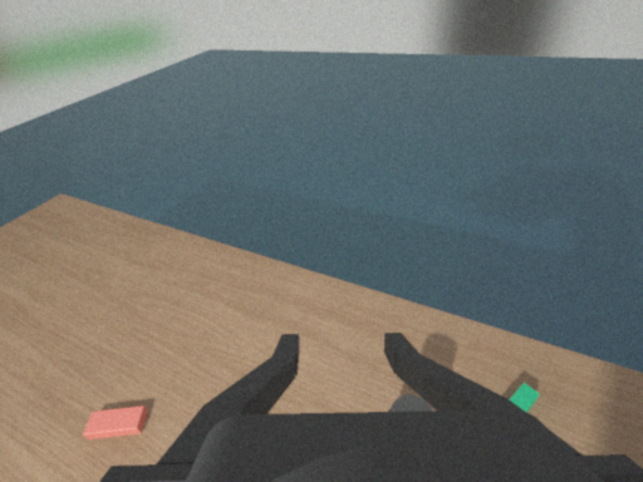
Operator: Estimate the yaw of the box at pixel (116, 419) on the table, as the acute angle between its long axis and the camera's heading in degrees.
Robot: 89
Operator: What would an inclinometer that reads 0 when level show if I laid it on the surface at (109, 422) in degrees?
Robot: 0
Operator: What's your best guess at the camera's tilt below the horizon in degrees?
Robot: 40
